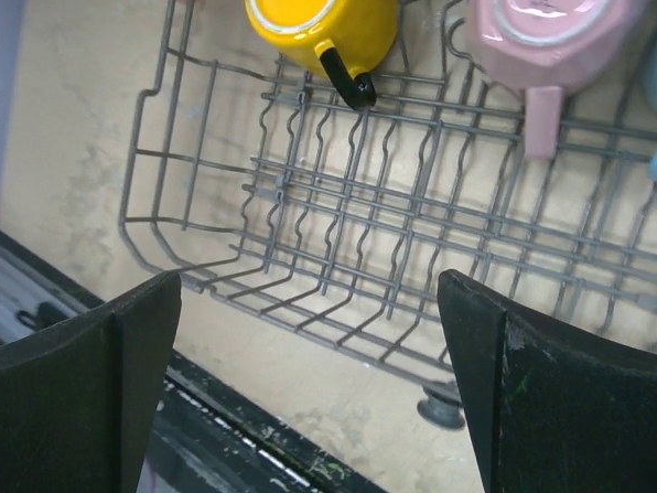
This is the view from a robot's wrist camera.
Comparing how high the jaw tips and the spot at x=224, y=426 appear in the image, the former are higher.
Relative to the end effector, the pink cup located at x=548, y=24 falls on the right.
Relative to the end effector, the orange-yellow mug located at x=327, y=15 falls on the right.
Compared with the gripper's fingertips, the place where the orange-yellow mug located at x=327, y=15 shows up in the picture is higher.
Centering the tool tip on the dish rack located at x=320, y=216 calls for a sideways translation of 0.9 centimetres to the right.
